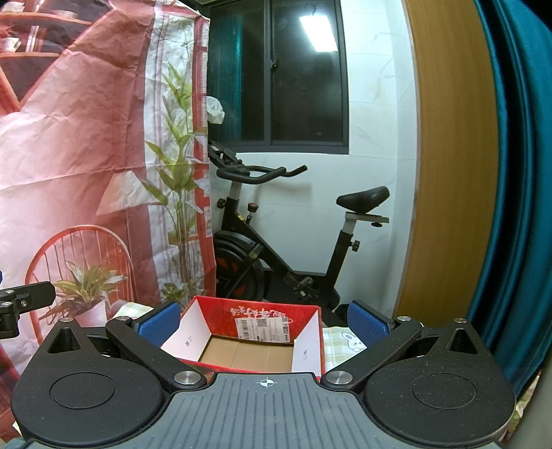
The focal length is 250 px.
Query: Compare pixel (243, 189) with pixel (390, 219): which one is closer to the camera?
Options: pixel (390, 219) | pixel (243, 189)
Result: pixel (390, 219)
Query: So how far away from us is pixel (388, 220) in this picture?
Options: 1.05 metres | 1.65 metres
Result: 1.05 metres
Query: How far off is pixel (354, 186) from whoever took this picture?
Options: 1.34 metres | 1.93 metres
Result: 1.34 metres
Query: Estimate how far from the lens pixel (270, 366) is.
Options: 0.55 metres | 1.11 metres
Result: 0.55 metres
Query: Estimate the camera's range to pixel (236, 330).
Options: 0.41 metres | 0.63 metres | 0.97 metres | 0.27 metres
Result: 0.63 metres
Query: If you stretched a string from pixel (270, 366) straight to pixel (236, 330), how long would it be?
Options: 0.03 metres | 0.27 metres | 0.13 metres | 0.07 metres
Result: 0.13 metres
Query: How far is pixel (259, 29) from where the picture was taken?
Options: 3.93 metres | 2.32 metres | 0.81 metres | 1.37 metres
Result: 1.37 metres
